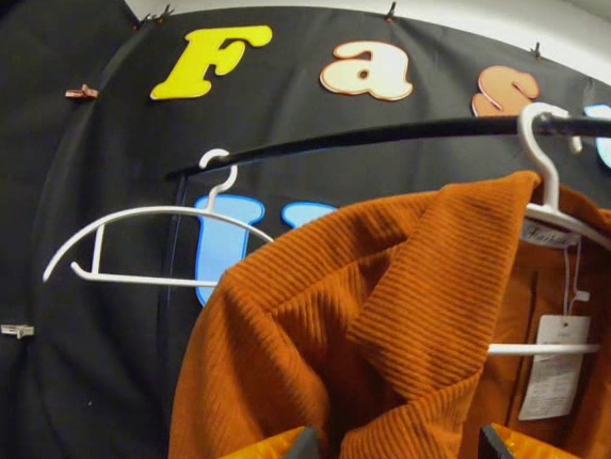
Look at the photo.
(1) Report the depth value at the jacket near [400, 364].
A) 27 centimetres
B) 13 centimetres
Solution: B)
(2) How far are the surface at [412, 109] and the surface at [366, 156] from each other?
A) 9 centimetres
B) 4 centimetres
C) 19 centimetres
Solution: C)
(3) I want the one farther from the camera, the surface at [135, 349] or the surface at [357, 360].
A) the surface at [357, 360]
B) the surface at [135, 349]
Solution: B)
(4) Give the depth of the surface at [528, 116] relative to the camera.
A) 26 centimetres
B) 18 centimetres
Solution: B)
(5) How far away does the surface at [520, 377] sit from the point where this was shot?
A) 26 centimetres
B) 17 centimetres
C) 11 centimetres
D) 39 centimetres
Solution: B)
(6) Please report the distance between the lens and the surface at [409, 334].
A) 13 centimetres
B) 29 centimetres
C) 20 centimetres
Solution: A)
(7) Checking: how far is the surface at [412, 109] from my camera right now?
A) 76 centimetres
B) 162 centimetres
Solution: A)
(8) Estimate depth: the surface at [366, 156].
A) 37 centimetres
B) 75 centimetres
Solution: B)
